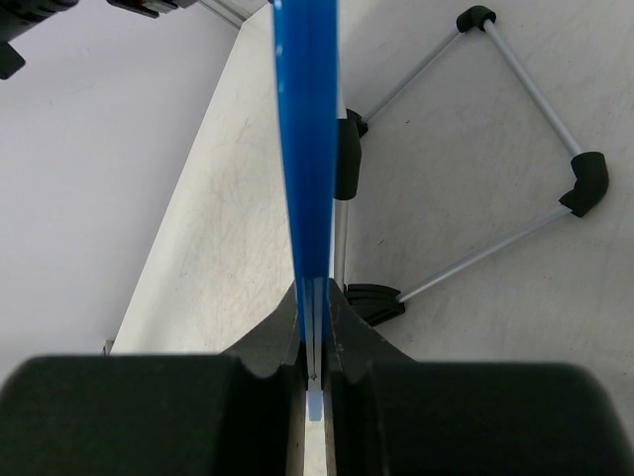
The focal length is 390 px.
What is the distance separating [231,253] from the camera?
42.9cm

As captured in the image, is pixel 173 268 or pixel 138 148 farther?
pixel 138 148

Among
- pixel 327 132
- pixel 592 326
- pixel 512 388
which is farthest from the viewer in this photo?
pixel 592 326

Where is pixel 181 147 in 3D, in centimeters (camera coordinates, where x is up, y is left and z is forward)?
(19.6, 27.9, 78.9)

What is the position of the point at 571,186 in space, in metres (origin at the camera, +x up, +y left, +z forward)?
(0.023, -0.106, 0.160)

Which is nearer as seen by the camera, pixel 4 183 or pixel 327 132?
pixel 327 132

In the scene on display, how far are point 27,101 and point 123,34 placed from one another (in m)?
0.20

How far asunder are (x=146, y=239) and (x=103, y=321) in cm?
18.8

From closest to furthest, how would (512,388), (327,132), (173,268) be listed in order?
(512,388)
(327,132)
(173,268)

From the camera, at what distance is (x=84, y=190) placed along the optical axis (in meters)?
0.72

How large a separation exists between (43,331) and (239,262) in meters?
0.57

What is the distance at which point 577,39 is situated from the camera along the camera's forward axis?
0.589ft

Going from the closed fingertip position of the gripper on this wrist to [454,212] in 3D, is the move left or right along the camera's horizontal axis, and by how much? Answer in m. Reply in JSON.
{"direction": "right", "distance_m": 0.073}

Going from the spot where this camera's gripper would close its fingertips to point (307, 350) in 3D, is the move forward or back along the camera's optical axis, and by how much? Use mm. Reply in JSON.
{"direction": "back", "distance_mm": 57}

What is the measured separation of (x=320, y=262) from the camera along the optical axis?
0.08 meters

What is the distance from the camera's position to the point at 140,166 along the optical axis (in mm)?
756

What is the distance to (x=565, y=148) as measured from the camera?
0.17 meters

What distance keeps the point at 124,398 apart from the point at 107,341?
89.2 cm

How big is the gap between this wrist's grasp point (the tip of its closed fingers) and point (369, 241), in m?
0.11

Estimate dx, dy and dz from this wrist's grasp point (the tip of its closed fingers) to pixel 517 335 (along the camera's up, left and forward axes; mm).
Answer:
(-21, -84, 10)

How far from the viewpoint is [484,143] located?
20.2 cm

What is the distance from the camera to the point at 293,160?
0.205 ft

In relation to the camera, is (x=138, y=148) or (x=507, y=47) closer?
(x=507, y=47)

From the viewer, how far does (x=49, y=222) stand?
698mm

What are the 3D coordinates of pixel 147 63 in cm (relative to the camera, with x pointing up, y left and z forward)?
(34.0, 32.4, 72.7)

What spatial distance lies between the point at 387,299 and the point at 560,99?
12.6 centimetres

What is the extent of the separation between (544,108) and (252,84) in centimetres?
47.4
